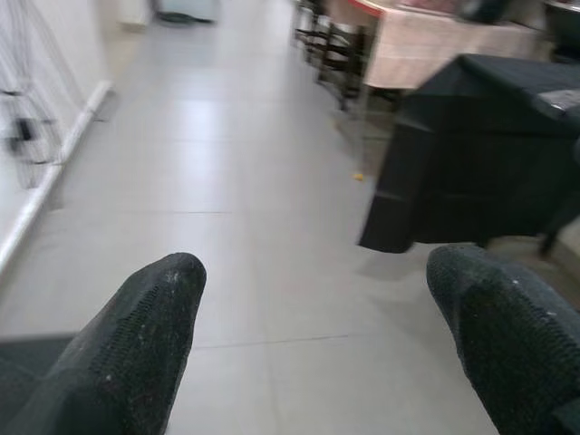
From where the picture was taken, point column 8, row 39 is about 93.2 cm away.
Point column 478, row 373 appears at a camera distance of 7.7 cm.
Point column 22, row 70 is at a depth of 100.2 cm.
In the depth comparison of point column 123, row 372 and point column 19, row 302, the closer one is point column 123, row 372.
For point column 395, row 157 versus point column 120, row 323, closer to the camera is point column 120, row 323.
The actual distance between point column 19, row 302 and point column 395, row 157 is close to 97.6 cm.
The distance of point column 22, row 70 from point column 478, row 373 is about 128.9 cm.
